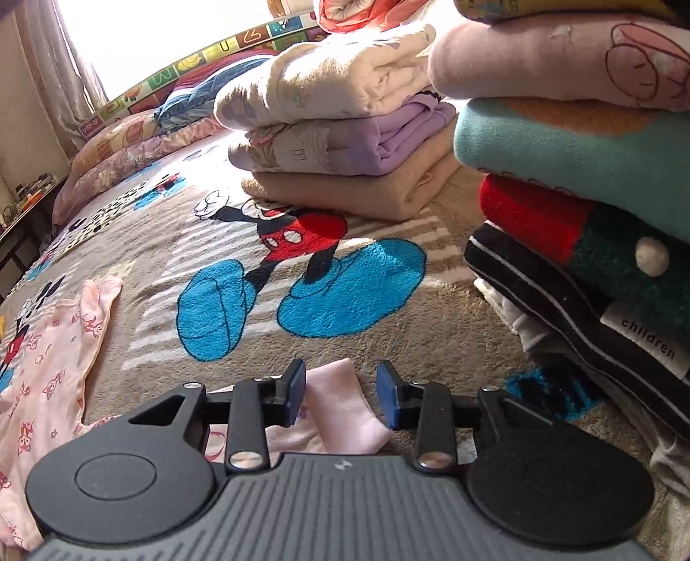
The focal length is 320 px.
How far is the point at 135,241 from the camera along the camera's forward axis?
42.2 cm

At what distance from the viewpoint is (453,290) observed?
0.18 metres

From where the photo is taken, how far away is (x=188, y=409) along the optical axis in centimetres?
7.1

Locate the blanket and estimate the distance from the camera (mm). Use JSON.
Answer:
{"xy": [431, 327], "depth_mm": 169}

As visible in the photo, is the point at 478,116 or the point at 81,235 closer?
the point at 478,116

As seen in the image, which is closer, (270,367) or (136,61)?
(270,367)

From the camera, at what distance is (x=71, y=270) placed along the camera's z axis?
0.46 meters

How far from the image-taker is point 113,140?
3.440ft

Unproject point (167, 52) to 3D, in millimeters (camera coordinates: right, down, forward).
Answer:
(-895, -1237, 1136)

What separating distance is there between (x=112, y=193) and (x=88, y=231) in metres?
0.39

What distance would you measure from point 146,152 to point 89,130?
0.73 m

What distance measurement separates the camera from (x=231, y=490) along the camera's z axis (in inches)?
1.82

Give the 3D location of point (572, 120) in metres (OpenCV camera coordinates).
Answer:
(0.069, -0.051, 0.066)

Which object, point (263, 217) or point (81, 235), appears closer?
point (263, 217)

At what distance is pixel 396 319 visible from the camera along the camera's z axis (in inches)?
7.08

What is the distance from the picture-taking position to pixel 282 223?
30.8cm

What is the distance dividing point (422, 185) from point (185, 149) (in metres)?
1.02

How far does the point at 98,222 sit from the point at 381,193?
2.792 ft
